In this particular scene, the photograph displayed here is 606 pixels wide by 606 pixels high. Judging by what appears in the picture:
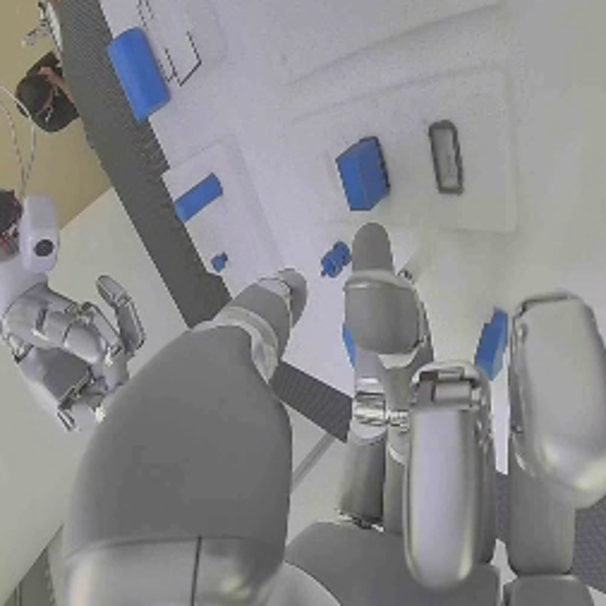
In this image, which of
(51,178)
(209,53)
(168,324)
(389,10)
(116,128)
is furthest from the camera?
(168,324)

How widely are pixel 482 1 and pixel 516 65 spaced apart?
0.020 m

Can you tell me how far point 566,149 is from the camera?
0.082 metres

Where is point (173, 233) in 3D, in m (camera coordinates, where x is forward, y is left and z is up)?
(0.460, 0.191, 0.084)

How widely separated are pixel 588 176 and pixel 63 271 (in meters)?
1.621

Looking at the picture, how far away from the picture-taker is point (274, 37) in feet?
0.458

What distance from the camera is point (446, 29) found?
90mm

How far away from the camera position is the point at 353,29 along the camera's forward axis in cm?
11.1

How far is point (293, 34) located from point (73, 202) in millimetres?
1581

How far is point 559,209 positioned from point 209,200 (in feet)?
0.716

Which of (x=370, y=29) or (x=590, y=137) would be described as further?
(x=370, y=29)

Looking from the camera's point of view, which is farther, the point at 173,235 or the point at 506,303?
the point at 173,235

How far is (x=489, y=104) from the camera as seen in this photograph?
91mm

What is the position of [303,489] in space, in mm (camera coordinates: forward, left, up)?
(1023, 5, -504)

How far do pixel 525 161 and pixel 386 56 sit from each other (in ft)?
0.199

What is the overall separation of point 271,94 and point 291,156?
0.031m

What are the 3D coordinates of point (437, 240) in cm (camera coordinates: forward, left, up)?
(14.5, -6.3, 2.5)

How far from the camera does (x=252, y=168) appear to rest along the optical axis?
0.219 metres

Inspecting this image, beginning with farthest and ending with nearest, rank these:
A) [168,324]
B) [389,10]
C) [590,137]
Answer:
[168,324], [389,10], [590,137]

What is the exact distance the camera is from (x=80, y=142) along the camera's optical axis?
1272 mm

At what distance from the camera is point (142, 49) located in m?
0.216

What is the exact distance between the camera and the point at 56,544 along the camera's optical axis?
1.135 metres

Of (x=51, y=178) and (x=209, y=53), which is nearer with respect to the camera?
(x=209, y=53)
